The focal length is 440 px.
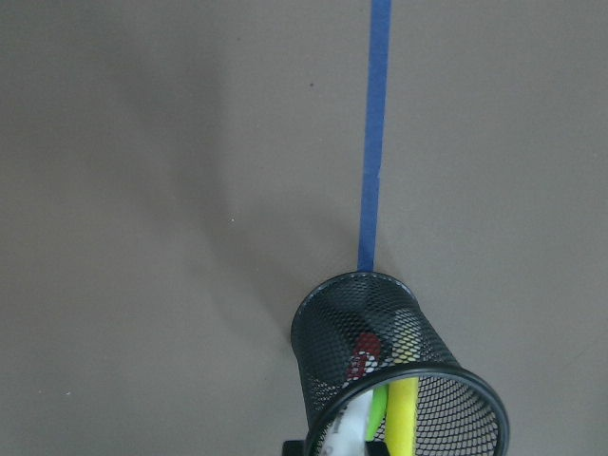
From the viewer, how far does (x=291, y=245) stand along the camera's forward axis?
10.01 inches

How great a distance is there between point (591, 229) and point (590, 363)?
10.5 cm

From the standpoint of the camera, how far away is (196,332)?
0.27 meters

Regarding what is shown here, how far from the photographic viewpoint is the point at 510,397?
1.026ft

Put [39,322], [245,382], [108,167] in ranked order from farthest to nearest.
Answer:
[245,382], [39,322], [108,167]

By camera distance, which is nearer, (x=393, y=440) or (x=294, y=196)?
(x=393, y=440)

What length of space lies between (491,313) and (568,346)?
0.223 feet

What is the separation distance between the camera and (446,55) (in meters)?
0.23

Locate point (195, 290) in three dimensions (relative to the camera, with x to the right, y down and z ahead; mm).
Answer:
(-63, 35, 257)

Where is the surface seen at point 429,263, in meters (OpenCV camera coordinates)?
(0.077, 0.021, 0.269)

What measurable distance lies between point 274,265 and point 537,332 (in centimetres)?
18.5

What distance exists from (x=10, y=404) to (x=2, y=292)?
0.253ft

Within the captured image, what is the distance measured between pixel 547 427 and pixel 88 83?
377 mm

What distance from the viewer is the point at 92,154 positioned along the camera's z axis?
0.737 ft

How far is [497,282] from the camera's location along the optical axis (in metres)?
0.28

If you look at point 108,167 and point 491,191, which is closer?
point 108,167

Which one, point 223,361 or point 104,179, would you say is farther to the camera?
point 223,361

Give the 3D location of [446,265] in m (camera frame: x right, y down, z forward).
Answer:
(0.087, 0.022, 0.270)

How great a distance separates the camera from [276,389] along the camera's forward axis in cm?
28.7

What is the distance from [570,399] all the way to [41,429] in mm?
363

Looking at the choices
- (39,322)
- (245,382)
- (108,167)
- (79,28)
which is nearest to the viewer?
(79,28)

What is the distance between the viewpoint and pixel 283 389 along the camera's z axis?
28.8 cm

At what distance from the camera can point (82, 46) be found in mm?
208
